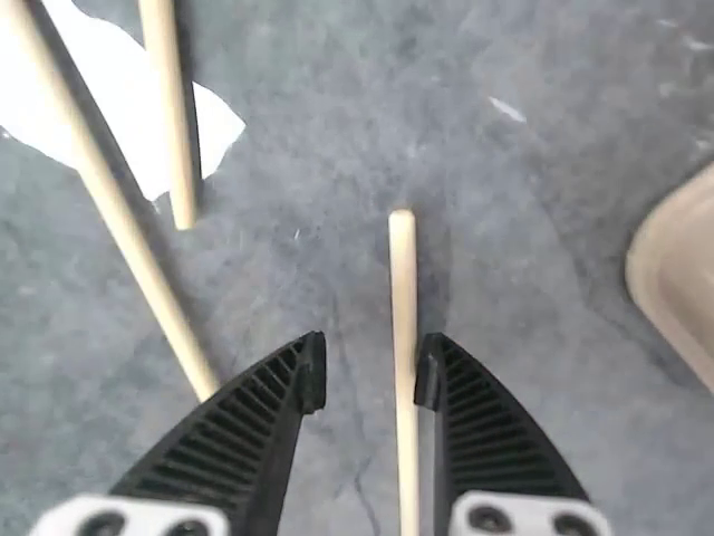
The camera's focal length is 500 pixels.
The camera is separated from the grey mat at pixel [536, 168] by 0.111 m.
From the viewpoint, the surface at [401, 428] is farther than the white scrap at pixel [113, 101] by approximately 0.037 m.
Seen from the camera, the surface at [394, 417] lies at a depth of 0.141 m.
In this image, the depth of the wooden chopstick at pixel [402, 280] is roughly 0.120 m.
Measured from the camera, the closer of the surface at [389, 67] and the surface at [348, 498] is the surface at [389, 67].
